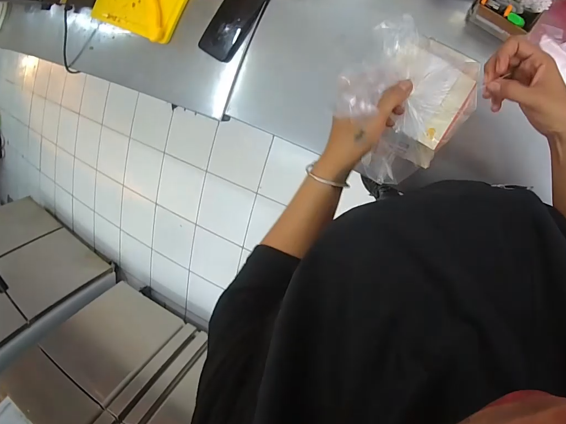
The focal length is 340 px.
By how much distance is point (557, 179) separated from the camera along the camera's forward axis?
0.299 m

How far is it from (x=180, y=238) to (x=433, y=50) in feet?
5.903

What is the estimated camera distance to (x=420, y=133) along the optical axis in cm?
39.0

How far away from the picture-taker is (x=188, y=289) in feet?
6.524

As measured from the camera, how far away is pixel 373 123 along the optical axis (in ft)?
1.146

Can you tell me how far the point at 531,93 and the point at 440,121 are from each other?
131mm

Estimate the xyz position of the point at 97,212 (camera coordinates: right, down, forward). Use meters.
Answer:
(-1.406, -0.006, 2.248)

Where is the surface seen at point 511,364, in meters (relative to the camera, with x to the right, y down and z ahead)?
(0.122, 0.087, 0.142)

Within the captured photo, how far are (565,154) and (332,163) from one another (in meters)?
0.271

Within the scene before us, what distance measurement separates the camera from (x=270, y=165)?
1.583m

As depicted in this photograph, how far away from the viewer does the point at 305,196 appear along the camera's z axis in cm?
38.5

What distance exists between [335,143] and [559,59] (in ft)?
1.243

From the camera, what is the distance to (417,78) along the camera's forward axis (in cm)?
35.6

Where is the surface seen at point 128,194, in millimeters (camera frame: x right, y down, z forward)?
(-1018, -117, 2036)

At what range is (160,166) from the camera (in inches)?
73.27

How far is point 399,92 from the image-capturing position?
13.73 inches
